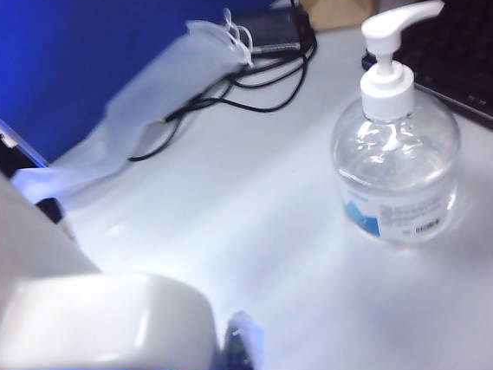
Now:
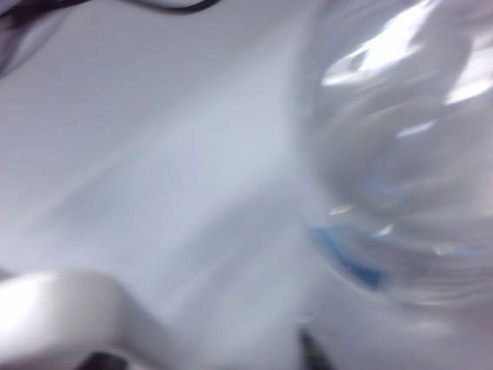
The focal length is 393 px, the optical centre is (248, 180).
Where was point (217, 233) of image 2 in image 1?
[296, 221]
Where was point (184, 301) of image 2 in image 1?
[282, 252]
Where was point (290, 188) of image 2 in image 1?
[333, 198]
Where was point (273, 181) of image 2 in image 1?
[323, 195]
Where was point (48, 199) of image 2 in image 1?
[202, 211]
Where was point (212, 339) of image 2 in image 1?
[297, 267]
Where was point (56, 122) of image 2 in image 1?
[201, 172]
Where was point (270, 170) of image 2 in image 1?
[322, 190]
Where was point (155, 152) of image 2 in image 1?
[259, 184]
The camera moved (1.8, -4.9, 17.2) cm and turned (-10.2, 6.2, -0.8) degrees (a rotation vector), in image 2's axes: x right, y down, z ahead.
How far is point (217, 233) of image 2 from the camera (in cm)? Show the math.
Same point in image 1: (296, 221)
Lens distortion: small
With the camera's turn undone = (296, 221) rotated by (10.2, -6.2, 0.8) degrees = (253, 151)
Disparity in y = 151 - 233 = -82 px
Pixels from centre = 151 - 180 = -29 px
Depth = (focal length * move down - pixels from centre * move ahead) / disparity = (393 * (-4.9) - (-29) * 17.2) / (-82) = (-1925.7 - (-498.8)) / (-82) = -1426.9 / (-82) = 17.4 cm
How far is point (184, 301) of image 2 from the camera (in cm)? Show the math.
Same point in image 1: (282, 252)
Lens distortion: small
With the camera's turn undone = (282, 252) rotated by (10.2, -6.2, 0.8) degrees = (239, 181)
Disparity in y = 181 - 301 = -120 px
Pixels from centre = 181 - 180 = 1 px
Depth = (focal length * move down - pixels from centre * move ahead) / disparity = (393 * (-4.9) - 1 * 17.2) / (-120) = (-1925.7 - 17.2) / (-120) = -1942.9 / (-120) = 16.2 cm
